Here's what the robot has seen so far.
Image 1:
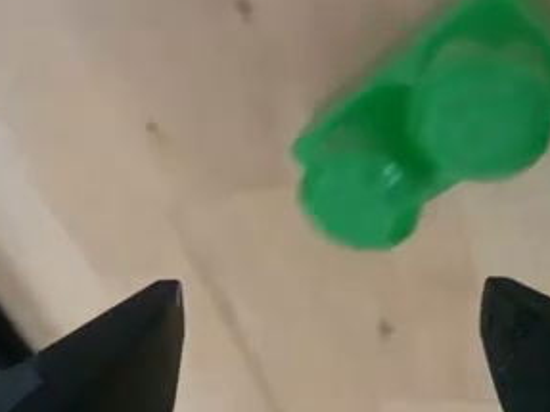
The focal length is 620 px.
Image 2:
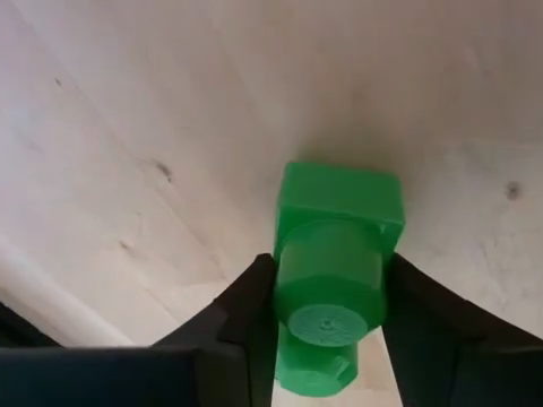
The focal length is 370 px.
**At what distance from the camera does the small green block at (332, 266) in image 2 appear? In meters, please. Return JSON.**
{"result_m": 0.078}

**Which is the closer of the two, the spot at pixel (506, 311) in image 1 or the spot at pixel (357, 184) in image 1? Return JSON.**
{"result": "spot at pixel (506, 311) in image 1"}

